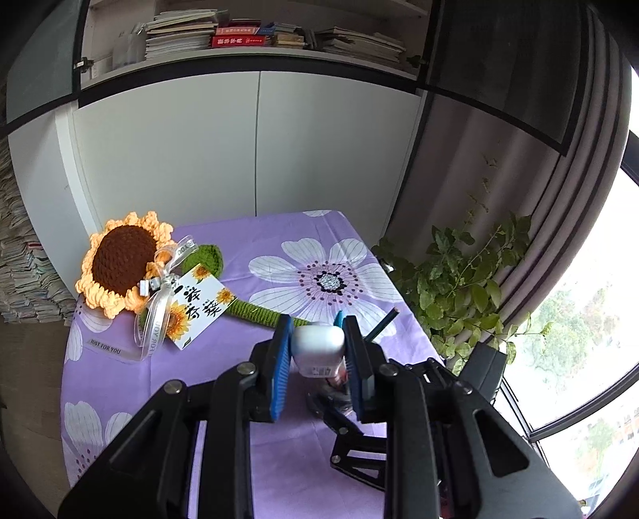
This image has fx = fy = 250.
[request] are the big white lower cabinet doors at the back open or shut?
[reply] Shut
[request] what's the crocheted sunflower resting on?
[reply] It's lying on the table with the purple floral cloth.
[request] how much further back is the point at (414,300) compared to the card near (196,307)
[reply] 28.3 centimetres
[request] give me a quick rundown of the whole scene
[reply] A black gripper with blue pads reaches over a table covered in a purple flower-print cloth, with a white object between its jaws. A crocheted sunflower and a sunflower-print card lie on the table. Behind it are white cabinets with books and papers on a shelf, with a green plant, a curtain and a bright window to the right.
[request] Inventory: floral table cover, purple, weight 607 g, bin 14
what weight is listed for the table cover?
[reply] 607 g
